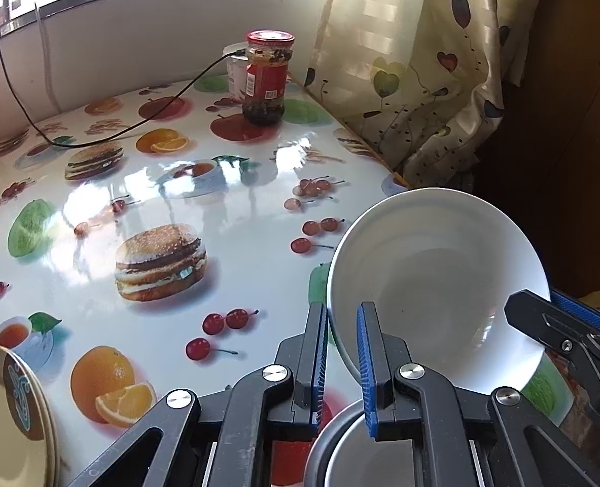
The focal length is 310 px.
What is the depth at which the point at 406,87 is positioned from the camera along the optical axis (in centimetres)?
50.1

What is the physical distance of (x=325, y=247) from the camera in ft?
1.014

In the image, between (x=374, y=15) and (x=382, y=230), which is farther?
(x=374, y=15)

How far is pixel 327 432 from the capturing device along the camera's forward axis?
16.6 centimetres

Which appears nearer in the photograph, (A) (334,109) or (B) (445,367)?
(B) (445,367)

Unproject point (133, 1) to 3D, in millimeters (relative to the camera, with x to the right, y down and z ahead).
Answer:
(-312, -412, 363)

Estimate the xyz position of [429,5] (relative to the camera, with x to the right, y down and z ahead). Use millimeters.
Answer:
(244, -479, 449)

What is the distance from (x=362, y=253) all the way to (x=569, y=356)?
0.352ft

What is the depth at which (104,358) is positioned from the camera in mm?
209

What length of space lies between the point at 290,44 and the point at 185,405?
42.7 cm

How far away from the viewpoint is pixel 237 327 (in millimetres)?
247

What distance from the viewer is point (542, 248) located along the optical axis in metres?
0.766

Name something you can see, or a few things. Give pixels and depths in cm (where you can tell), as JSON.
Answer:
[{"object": "red-lidded jar", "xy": [268, 78], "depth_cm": 38.6}, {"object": "black cable", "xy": [102, 141]}, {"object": "curtain", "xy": [432, 45], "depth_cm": 50.3}, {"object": "white bowl", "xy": [437, 283], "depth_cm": 15.4}, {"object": "fruit-and-burger tablecloth", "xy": [148, 207], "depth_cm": 31.5}]

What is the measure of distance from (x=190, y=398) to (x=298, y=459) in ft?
0.537

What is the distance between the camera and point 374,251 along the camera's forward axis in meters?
0.145

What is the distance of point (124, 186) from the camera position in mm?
331

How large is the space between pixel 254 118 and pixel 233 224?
20.7cm

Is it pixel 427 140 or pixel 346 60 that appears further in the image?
pixel 427 140
